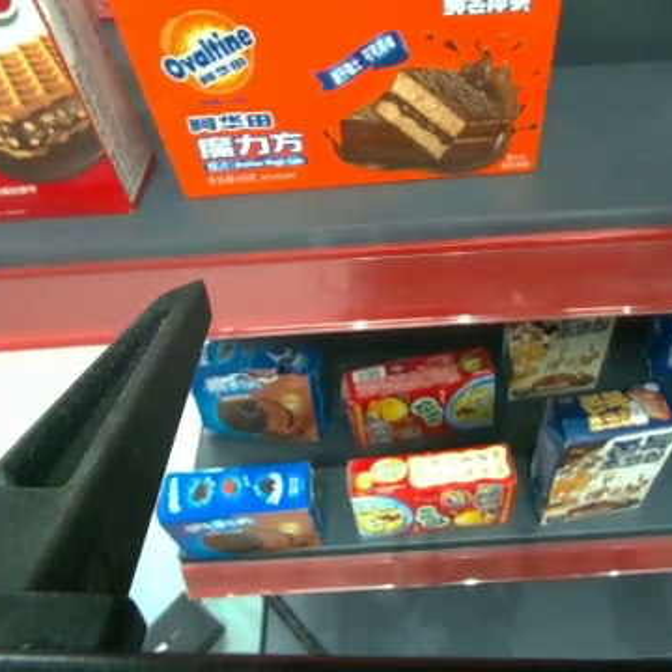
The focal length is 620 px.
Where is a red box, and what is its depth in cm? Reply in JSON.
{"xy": [448, 488], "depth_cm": 55.6}
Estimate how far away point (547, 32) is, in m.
0.24
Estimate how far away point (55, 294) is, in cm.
27.7
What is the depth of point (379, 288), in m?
0.28
